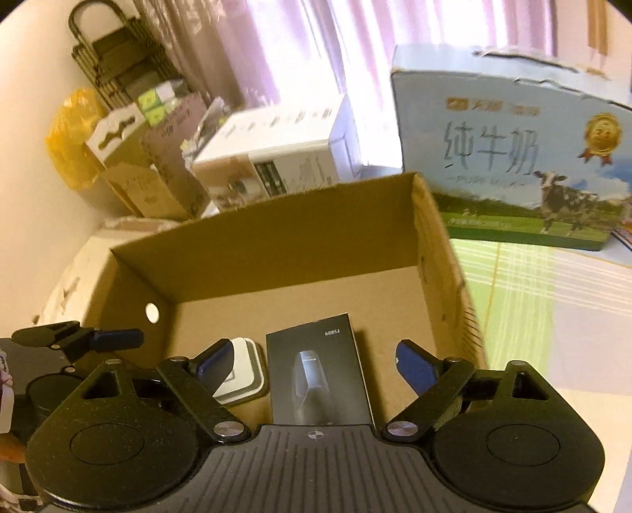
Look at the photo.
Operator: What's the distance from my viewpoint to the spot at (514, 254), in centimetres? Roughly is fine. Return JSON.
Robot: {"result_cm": 28}
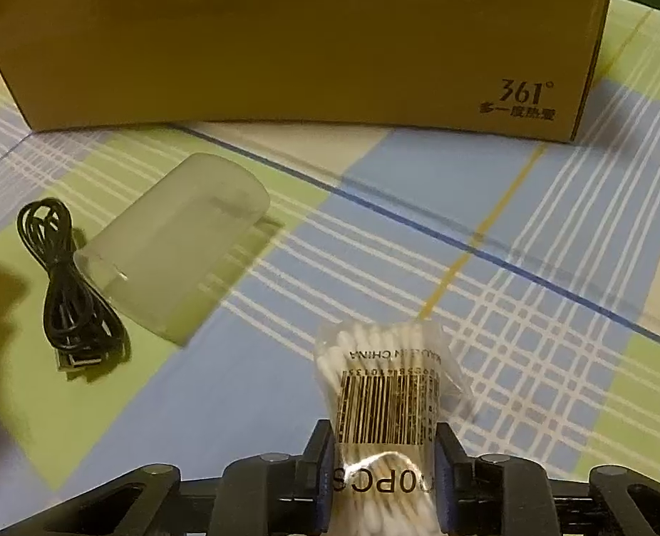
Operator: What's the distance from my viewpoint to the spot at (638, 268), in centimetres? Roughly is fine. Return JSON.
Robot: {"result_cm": 19}
